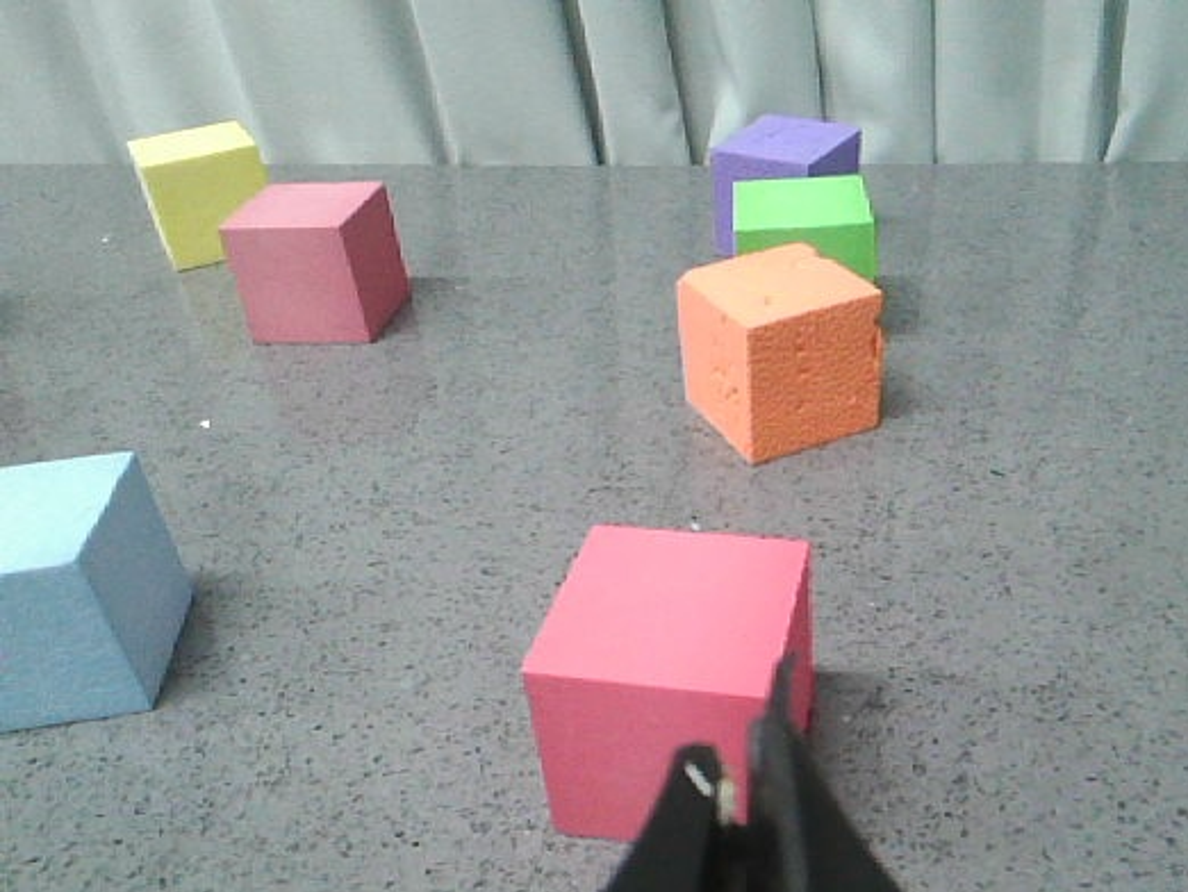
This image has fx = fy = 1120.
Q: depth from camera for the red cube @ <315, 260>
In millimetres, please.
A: About 529 millimetres from the camera.
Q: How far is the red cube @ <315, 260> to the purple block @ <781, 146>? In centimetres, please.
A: roughly 23.8 centimetres
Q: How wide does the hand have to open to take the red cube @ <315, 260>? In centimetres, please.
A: Looks like 8.1 centimetres.
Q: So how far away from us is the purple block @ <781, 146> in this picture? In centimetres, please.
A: Looks like 57.8 centimetres.
